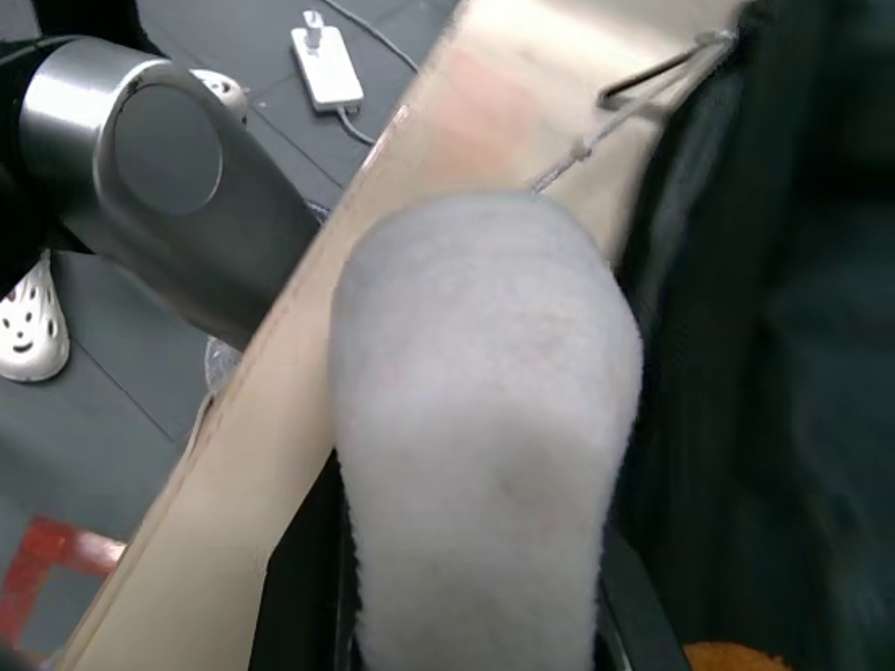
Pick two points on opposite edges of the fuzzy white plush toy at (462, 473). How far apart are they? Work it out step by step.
True size ≈ 2.6 cm
Endpoints: (342, 473), (618, 473)
Size in pixels = 618 - 342 = 276 px
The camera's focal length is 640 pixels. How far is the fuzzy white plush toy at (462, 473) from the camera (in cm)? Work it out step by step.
Depth = focal length × true size / size in pixels = 640 × 2.6 / 276 = 6.0 cm
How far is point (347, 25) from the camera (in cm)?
107.4
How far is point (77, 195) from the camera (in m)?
0.256
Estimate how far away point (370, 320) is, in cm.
6.5
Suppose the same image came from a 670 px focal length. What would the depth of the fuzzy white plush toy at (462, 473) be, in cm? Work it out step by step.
Depth = focal length × true size / size in pixels = 670 × 2.6 / 276 = 6.3 cm
